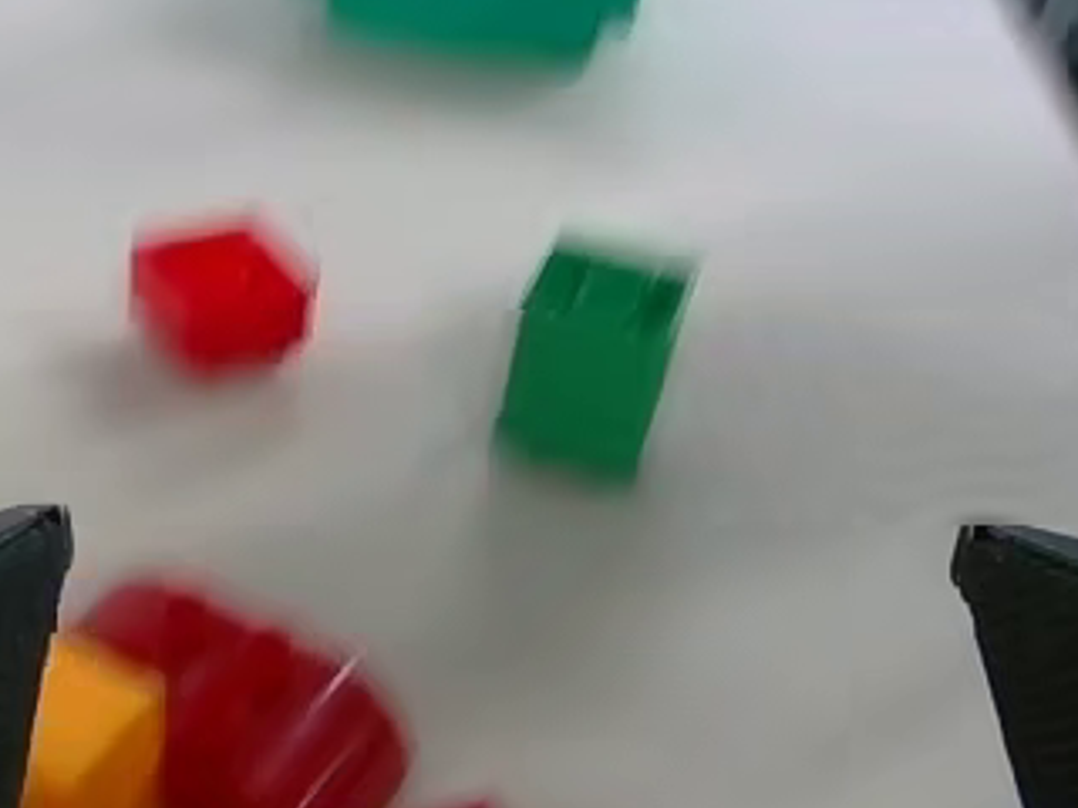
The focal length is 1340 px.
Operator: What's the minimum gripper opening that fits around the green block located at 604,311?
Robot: 3.1 cm
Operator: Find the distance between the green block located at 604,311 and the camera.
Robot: 27.8 cm
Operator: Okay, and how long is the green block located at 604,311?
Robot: 4.8 cm
